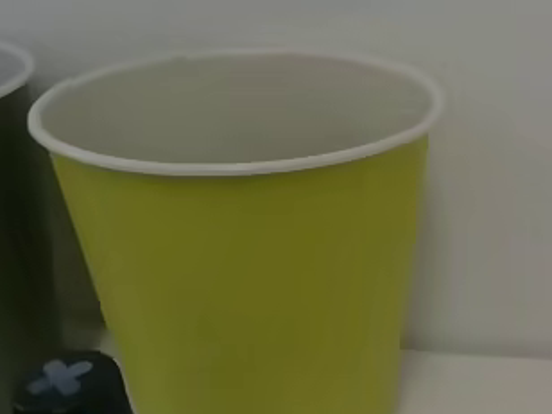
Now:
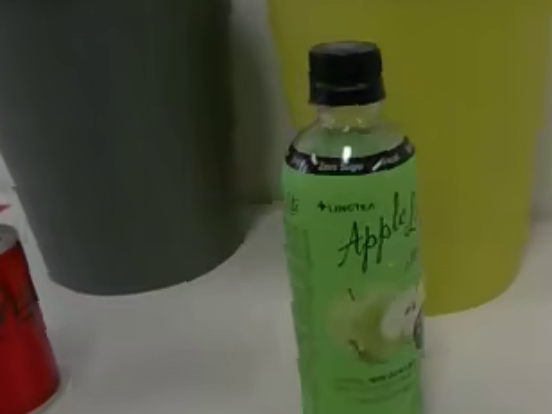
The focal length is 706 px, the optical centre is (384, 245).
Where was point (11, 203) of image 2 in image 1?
out of view
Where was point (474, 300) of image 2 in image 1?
out of view
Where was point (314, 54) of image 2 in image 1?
[14, 402]
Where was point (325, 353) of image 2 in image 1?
out of view
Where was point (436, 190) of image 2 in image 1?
[269, 401]
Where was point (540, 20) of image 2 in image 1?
[391, 206]
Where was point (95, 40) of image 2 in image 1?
out of view
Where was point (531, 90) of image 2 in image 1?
[385, 278]
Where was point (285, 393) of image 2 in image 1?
out of view
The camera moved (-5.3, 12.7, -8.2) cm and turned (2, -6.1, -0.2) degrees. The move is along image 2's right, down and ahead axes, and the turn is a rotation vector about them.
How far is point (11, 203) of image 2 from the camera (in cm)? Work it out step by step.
Match in image 1: out of view, so can't triangulate
Depth by eye: about 70.7 cm
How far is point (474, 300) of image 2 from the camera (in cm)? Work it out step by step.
Match in image 1: out of view, so can't triangulate
Depth by eye: about 49.7 cm
